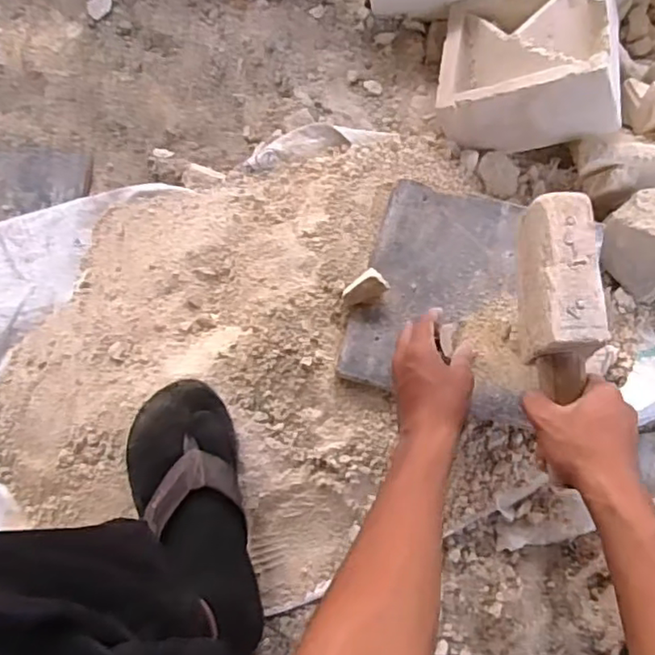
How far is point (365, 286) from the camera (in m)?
0.643
